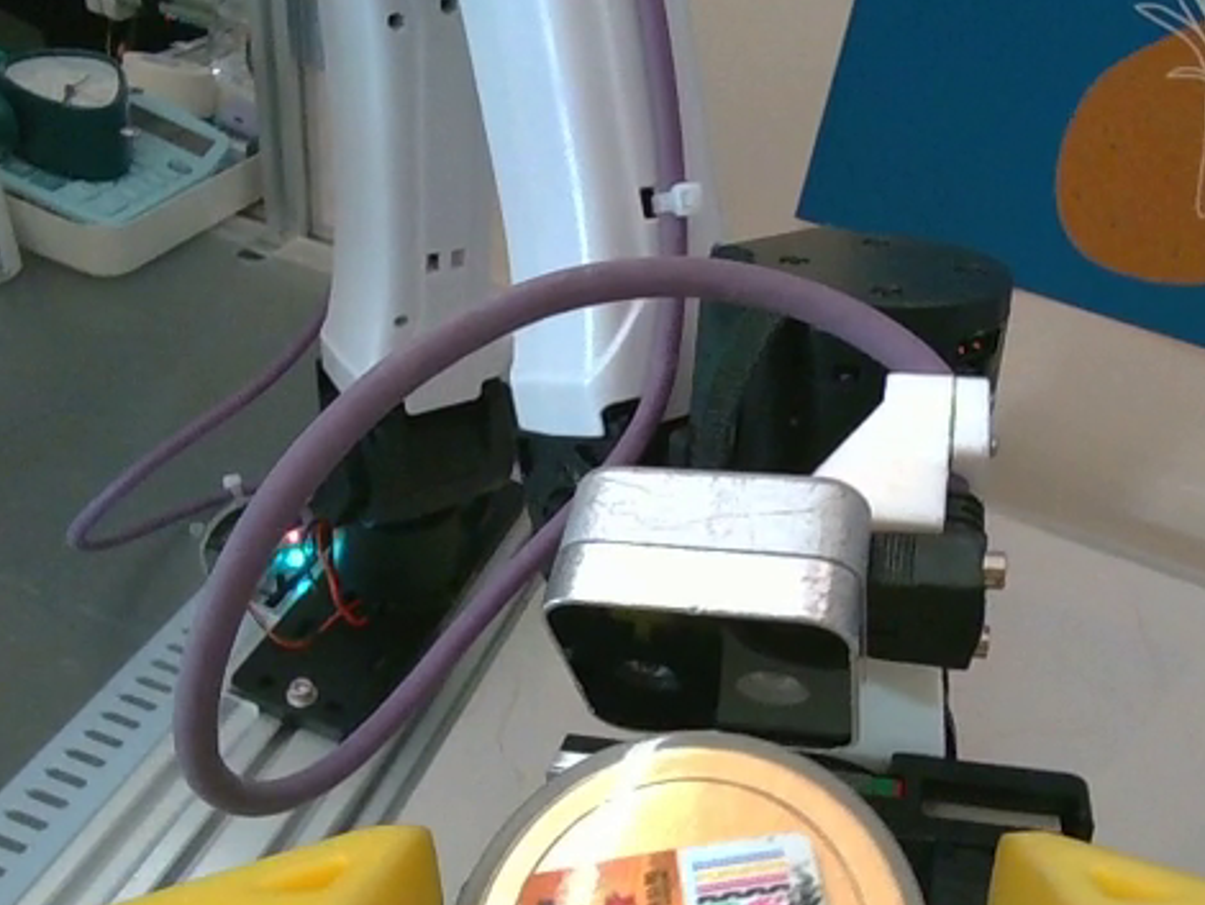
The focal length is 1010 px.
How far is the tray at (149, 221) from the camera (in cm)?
69.5
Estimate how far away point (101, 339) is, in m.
0.639
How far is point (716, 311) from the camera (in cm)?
22.2
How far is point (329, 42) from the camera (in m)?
0.338
